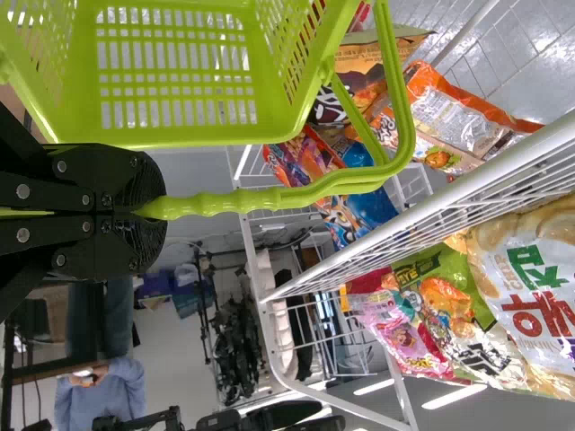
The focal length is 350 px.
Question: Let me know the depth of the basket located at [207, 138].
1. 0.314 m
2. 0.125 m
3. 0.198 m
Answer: 1.

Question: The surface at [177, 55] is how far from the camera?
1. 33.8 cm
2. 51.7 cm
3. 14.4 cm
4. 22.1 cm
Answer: 1.

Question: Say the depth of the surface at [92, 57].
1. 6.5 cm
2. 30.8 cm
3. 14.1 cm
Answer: 2.

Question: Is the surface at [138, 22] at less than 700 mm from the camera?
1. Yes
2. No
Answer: 1.

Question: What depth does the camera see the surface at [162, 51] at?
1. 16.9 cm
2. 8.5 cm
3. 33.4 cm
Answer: 3.

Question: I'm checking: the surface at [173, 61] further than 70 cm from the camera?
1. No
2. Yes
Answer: 1.

